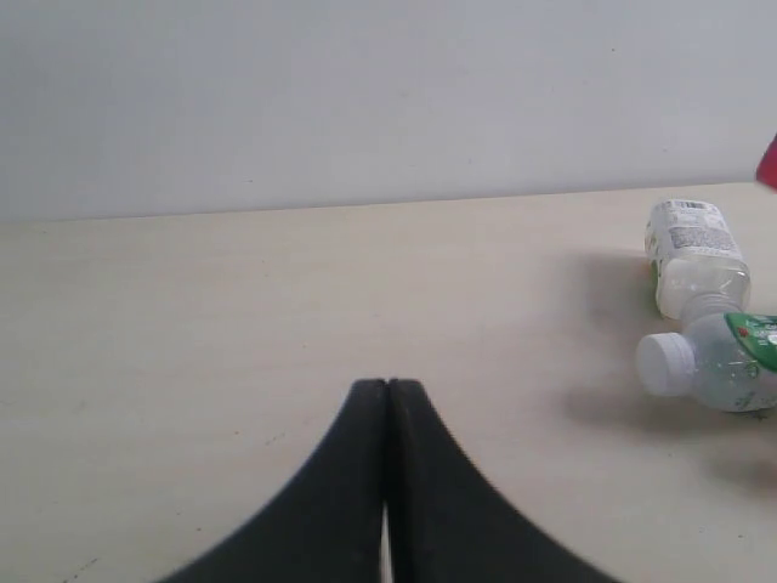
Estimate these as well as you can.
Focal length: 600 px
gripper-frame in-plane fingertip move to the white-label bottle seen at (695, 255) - 23.9 centimeters right, 8.7 centimeters down
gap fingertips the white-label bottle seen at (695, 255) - 42.6 centimeters
